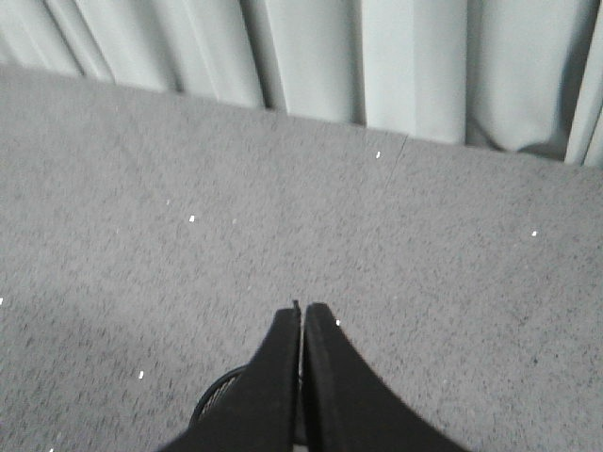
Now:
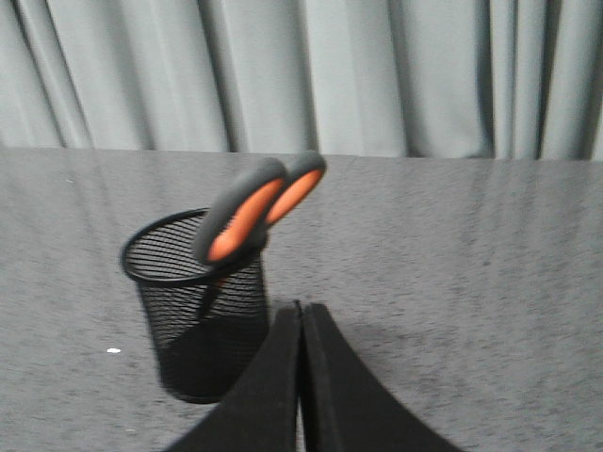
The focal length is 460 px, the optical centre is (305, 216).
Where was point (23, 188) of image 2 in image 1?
[51, 153]
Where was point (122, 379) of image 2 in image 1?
out of view
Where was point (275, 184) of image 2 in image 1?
out of view
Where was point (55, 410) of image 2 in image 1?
out of view
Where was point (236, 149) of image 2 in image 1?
[270, 102]
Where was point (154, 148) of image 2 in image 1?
[180, 88]
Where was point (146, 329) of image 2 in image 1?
hidden
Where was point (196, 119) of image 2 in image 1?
[226, 73]
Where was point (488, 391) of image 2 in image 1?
out of view
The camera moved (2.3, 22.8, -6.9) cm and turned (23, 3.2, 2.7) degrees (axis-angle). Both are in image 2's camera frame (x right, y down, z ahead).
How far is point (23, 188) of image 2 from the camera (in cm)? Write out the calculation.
Same point in image 1: (51, 153)
Lens distortion: small
With the camera's turn undone = (51, 153) rotated by (-23, -3.2, -2.7) degrees = (9, 356)
Shift in y = 356 - 188 = 168 px
Pixels from centre = 356 - 216 = 140 px
Depth = (focal length * move down - pixels from centre * move ahead) / shift = (460 * 22.8 - 140 * (-6.9)) / 168 = (10488 - (-966)) / 168 = 11454 / 168 = 68.2 cm
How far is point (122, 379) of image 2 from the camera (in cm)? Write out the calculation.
Same point in image 1: out of view, so can't triangulate
Depth ~ 32.0 cm
